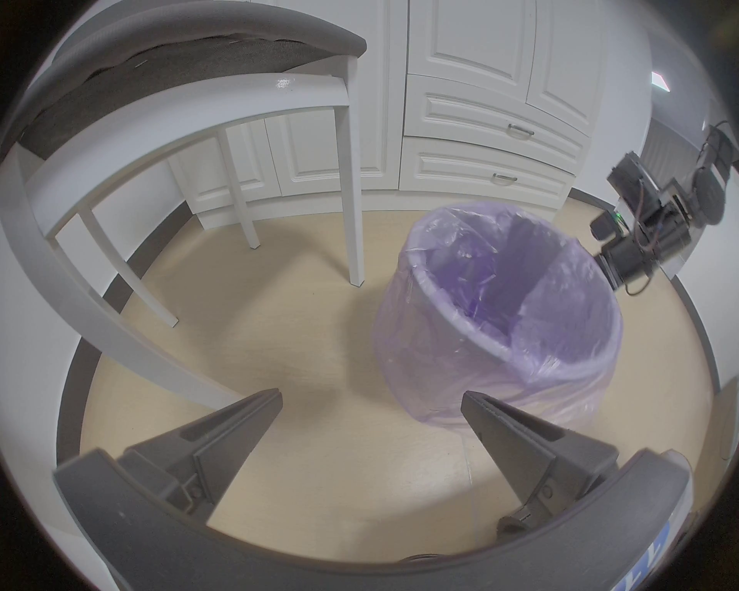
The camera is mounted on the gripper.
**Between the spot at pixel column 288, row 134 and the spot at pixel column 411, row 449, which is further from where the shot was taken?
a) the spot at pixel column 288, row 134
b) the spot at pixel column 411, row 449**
a

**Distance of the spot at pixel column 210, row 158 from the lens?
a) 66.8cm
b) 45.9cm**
b

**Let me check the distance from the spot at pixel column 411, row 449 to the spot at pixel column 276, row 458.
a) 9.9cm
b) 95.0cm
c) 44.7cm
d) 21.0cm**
d

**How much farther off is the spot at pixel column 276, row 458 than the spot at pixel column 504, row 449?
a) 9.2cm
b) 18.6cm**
b

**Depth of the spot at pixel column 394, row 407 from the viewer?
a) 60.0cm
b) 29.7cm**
b

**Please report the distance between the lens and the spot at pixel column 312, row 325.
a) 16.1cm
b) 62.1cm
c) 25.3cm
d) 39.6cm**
d

